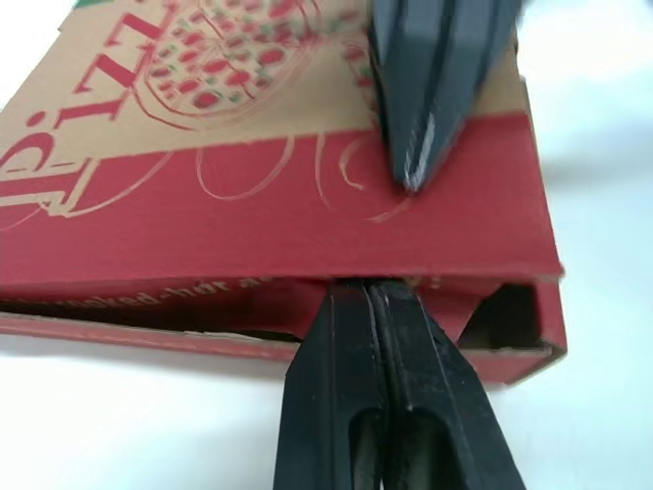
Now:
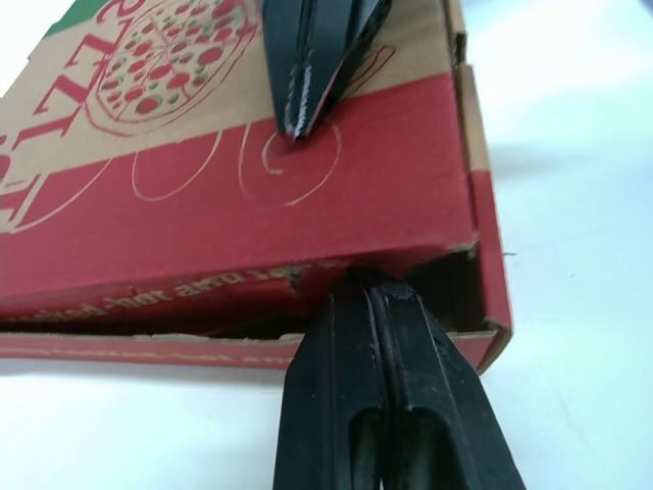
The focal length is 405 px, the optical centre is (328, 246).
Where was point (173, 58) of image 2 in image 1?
[229, 54]
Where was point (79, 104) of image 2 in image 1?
[126, 88]
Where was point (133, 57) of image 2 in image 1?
[182, 46]
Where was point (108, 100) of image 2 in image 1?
[160, 88]
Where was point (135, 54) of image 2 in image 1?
[185, 43]
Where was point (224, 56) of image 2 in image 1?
[288, 60]
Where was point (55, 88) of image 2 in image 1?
[96, 67]
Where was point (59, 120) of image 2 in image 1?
[106, 103]
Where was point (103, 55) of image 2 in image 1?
[147, 39]
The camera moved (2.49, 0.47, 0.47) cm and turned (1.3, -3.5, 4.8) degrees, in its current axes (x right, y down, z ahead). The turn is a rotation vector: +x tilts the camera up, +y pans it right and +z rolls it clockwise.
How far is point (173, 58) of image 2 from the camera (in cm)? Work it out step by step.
Match in image 1: (229, 54)
Lens distortion: small
Corrected for the turn = (229, 54) rotated by (-1.3, 3.5, -4.8) degrees = (241, 75)
Parallax in x = 241 - 173 = 68 px
Pixels from centre = 241 - 328 = -87 px
Depth = (focal length · move right - pixels from centre · move ahead) / parallax = (405 · 2.49 - (-87) · 0.47) / 68 = (1008.45 - (-40.89)) / 68 = 1049.34 / 68 = 15.4 cm
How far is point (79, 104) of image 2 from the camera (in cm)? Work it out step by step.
Match in image 1: (126, 88)
Lens distortion: small
Corrected for the turn = (126, 88) rotated by (-1.3, 3.5, -4.8) degrees = (146, 119)
Parallax in x = 146 - 79 = 67 px
Pixels from centre = 146 - 328 = -182 px
Depth = (focal length · move right - pixels from centre · move ahead) / parallax = (405 · 2.49 - (-182) · 0.47) / 67 = (1008.45 - (-85.54)) / 67 = 1093.99 / 67 = 16.3 cm
